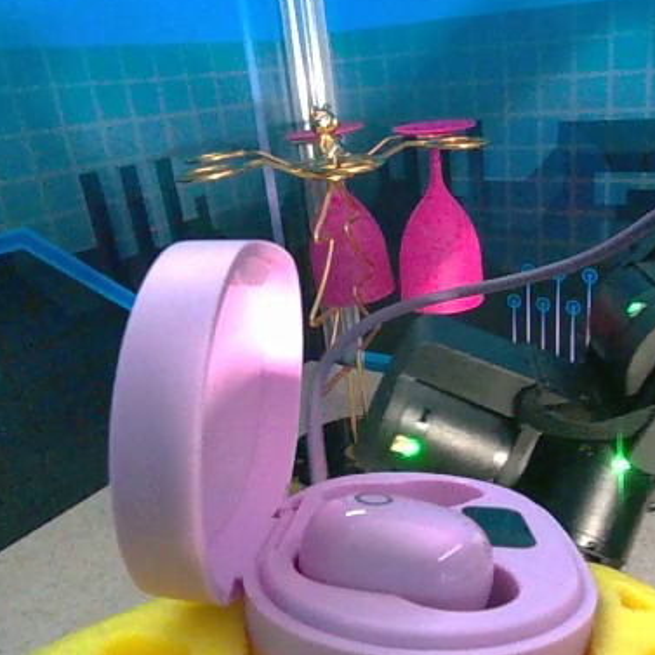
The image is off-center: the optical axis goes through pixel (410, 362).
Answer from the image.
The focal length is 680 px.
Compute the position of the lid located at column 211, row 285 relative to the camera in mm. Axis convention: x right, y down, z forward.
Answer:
(-18, -7, 63)
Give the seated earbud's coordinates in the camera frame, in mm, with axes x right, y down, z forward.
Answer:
(1, 18, 67)
